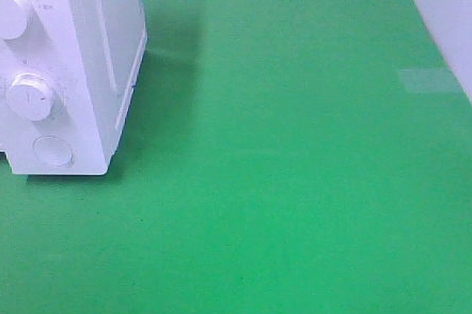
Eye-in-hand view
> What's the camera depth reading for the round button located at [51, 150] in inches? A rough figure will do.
19
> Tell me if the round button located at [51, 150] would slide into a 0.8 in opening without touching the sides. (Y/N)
N
